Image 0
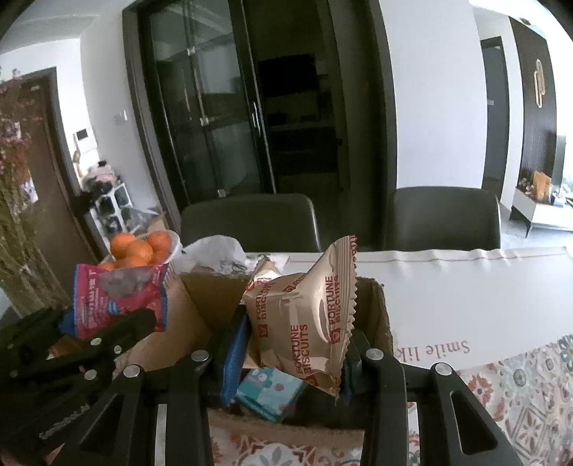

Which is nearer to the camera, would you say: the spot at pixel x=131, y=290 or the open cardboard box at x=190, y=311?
the spot at pixel x=131, y=290

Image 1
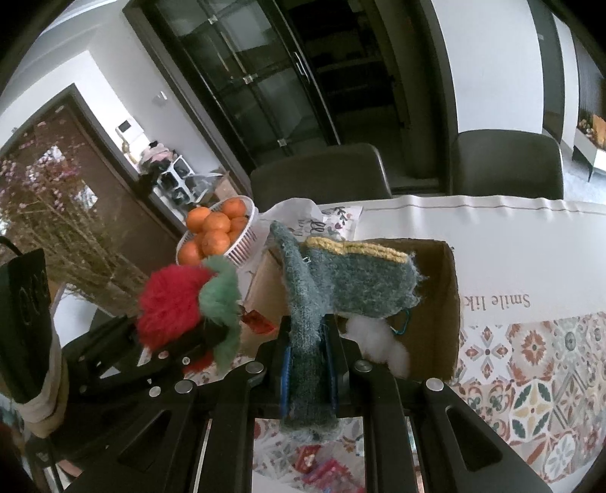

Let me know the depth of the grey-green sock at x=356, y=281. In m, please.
about 0.138 metres

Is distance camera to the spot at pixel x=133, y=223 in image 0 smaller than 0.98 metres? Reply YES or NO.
NO

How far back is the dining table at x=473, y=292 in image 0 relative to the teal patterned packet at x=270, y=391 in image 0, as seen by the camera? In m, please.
about 0.159 metres

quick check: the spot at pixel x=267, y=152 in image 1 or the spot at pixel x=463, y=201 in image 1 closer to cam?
the spot at pixel x=463, y=201 in image 1

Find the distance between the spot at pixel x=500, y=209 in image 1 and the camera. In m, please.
about 0.362 metres

